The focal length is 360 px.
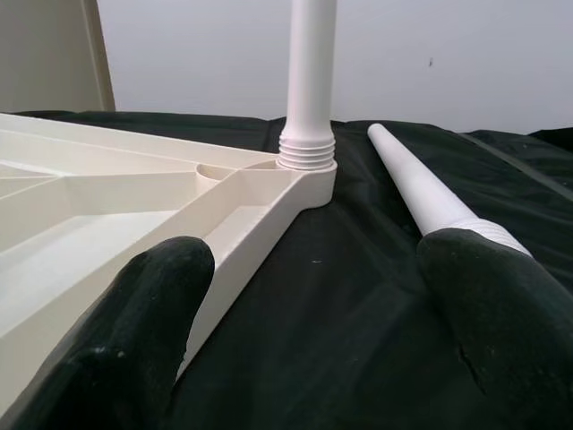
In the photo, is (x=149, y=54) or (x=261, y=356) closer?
(x=261, y=356)

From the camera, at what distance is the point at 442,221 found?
0.228m

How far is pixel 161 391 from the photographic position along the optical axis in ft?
0.221

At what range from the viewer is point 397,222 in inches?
10.85

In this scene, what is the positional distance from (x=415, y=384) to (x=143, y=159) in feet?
0.892

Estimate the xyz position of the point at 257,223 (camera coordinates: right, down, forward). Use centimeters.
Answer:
(-1.5, 0.8, 19.4)

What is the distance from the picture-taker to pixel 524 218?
30.4 cm

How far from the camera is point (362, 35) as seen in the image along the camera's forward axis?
0.547m

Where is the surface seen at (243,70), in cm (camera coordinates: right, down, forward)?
(-6.7, -22.4, 57.7)

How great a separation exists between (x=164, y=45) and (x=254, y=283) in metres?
0.520

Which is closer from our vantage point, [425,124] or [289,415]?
[289,415]

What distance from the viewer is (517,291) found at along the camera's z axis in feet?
0.220

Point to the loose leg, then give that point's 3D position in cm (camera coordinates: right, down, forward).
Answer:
(421, 193), at (10.4, -1.2, 27.4)

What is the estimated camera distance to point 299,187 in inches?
10.42

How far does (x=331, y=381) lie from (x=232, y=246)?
73 millimetres

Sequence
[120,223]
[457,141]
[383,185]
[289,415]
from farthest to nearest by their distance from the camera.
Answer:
[457,141], [383,185], [120,223], [289,415]

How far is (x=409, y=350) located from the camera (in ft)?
0.512

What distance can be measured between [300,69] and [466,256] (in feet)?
0.717
